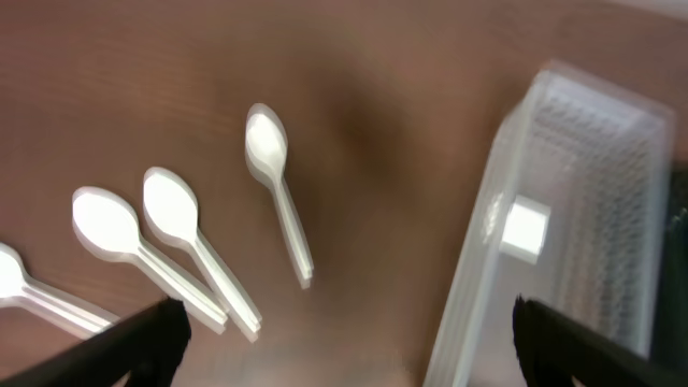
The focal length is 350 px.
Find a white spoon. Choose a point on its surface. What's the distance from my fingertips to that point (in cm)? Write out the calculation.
Where the fingertips would meet: at (343, 317), depth ≈ 9.5 cm
White spoon: at (170, 204), depth ≈ 32.1 cm
Forward = object depth - fingertip depth = 32.1 - 9.5 = 22.6 cm
Right of the fingertips ≈ -16.2 cm
Down from the fingertips ≈ -2.4 cm
Straight-line distance = √(forward² + right² + down²) = √(22.6² + (-16.2)² + (-2.4)²) = 27.9 cm
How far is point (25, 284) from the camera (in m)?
0.29
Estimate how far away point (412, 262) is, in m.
0.34
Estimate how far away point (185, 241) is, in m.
0.32
